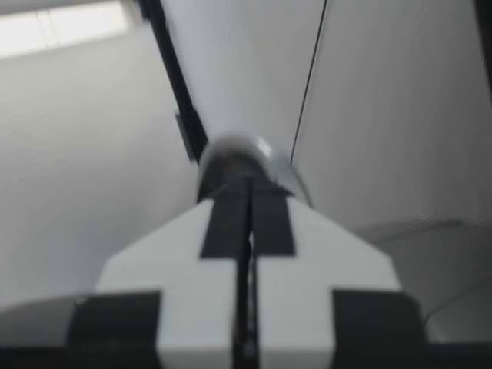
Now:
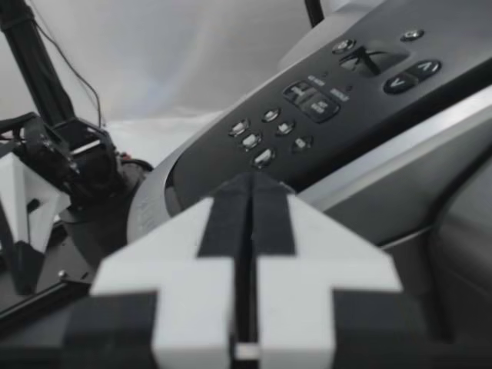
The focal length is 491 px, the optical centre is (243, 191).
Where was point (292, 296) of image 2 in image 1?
moved
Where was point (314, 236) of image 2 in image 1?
moved
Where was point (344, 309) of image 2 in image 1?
on the gripper
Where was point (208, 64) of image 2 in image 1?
hidden
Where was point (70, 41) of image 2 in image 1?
out of view
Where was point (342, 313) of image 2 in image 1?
on the gripper
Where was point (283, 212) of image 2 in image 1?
on the gripper
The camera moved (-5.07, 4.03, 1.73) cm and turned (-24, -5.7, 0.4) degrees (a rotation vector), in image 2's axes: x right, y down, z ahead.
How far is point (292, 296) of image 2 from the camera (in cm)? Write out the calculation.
Same point in image 1: it moved, so can't triangulate
Depth ≈ 6.5 cm
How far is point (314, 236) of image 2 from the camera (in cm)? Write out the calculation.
Same point in image 1: it moved, so can't triangulate
Depth ≈ 8.0 cm
